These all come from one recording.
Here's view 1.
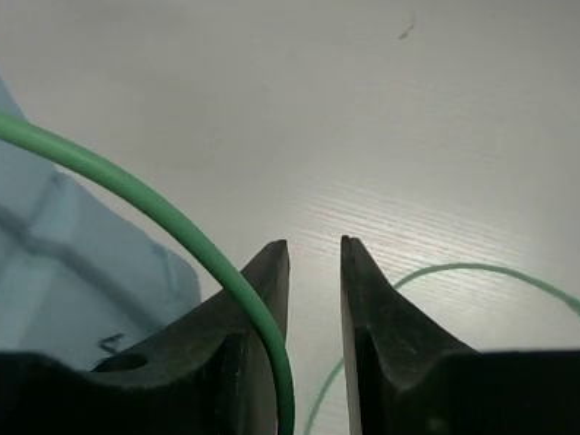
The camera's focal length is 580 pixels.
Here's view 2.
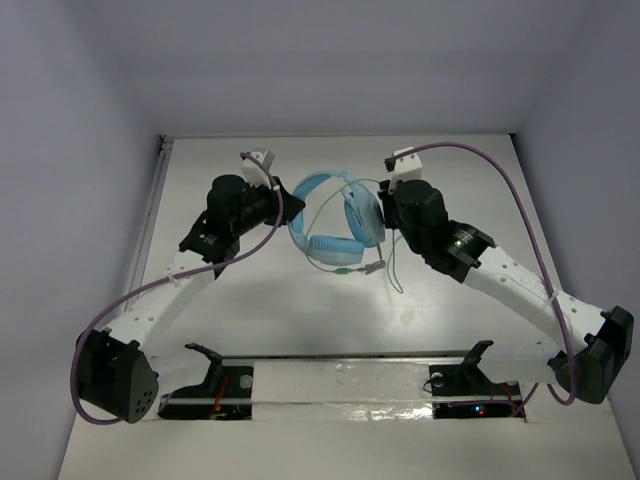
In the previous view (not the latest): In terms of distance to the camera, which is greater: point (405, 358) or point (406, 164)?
point (406, 164)

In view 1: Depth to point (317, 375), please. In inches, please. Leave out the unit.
15.3

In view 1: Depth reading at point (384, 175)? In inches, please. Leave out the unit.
16.7

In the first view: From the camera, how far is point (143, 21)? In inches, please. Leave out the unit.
17.9

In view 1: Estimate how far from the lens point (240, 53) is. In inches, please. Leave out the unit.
17.7

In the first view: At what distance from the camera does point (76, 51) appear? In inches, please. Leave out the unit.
17.6

